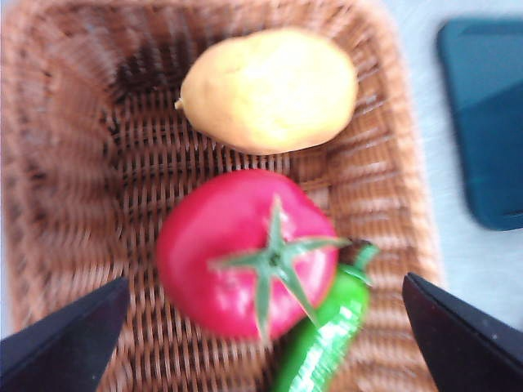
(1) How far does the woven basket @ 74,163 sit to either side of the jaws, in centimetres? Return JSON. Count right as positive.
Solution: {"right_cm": -9.7}
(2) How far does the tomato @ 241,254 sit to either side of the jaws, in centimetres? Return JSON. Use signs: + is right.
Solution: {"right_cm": -1.1}
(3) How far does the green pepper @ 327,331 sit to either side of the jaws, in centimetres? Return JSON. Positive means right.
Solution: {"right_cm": 3.0}
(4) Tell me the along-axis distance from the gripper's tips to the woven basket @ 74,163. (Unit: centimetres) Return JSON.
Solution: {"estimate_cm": 7.4}
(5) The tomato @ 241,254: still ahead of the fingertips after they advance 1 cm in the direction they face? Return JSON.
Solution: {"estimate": true}
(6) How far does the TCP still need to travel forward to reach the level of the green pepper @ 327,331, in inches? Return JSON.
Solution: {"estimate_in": 2.1}
